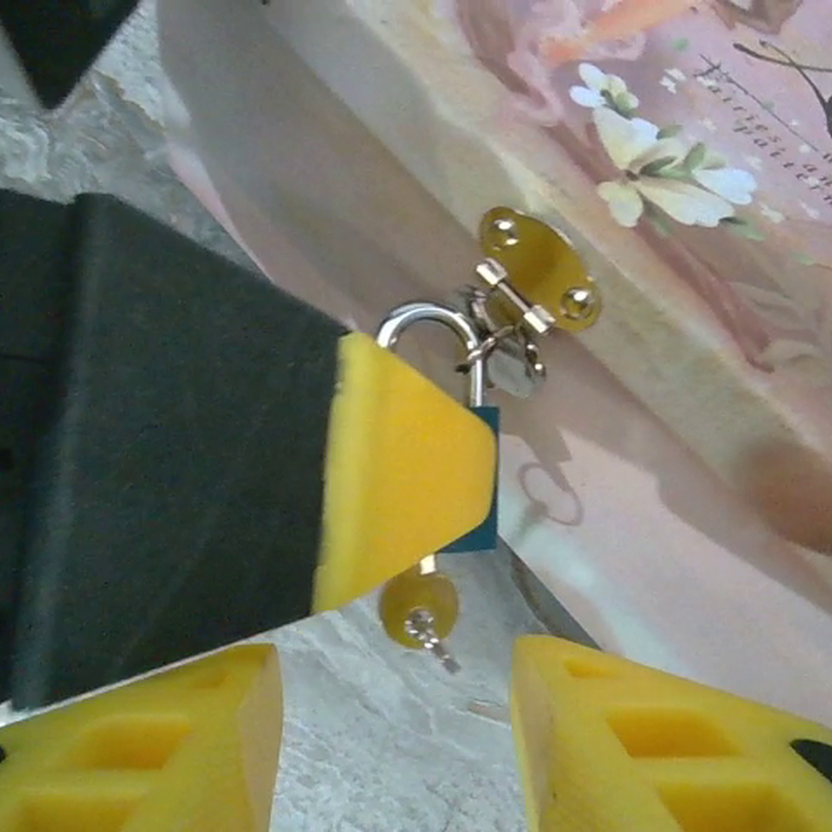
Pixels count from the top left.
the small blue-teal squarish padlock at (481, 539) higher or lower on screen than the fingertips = higher
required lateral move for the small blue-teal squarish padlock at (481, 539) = right
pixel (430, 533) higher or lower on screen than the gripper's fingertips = higher
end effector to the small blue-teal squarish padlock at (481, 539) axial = 2.3 centimetres
